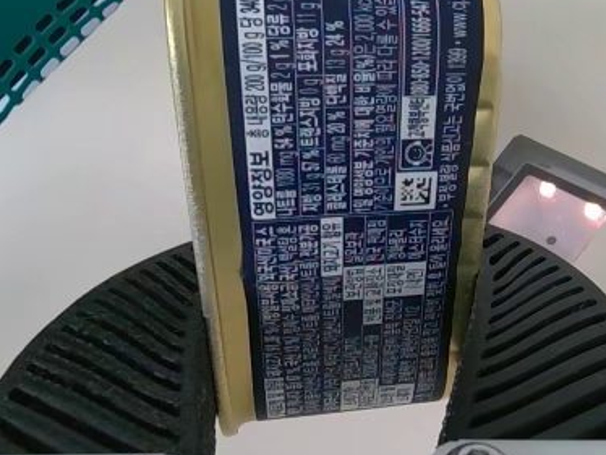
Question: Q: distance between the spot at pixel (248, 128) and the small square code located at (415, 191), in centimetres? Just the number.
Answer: 2.6

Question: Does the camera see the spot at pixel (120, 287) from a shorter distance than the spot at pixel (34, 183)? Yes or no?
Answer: yes

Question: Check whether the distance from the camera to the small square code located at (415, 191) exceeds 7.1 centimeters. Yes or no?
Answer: yes

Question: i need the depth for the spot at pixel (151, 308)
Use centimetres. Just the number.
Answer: 10.2

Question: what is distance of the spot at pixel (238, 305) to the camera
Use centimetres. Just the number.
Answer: 9.8

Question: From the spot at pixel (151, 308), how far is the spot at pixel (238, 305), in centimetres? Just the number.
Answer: 1.5

